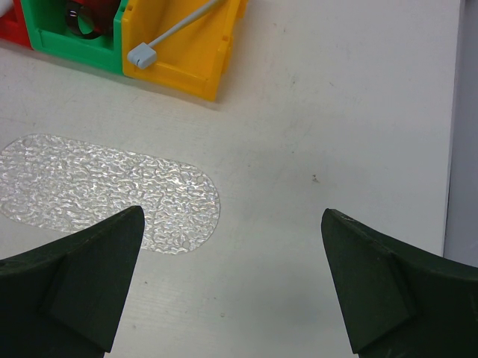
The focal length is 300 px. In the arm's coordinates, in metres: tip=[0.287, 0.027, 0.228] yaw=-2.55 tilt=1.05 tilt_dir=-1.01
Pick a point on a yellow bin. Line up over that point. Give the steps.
Yellow bin: at (193, 57)
Spot straight below the gripper: (226, 224)
Error right in the image ≈ -0.049 m
Error up in the image ≈ 0.229 m
Image right, in the arm's axes = (cos(yaw), sin(yaw)) = (cos(-2.55), sin(-2.55)) = (-0.830, -0.558)
Image up, in the arm's axes = (-sin(yaw), cos(yaw)) = (0.558, -0.830)
Move = error right × image right + error up × image up = -0.049 × (-0.830, -0.558) + 0.229 × (0.558, -0.830) = (0.168, -0.163) m
Goal = tip + move = (0.287, 0.027) + (0.168, -0.163) = (0.455, -0.136) m
Distance to move = √(0.168² + (-0.163)²) = 0.234 m
Already lined up (within 0.02 m)? 0.234 ≥ 0.02, so no
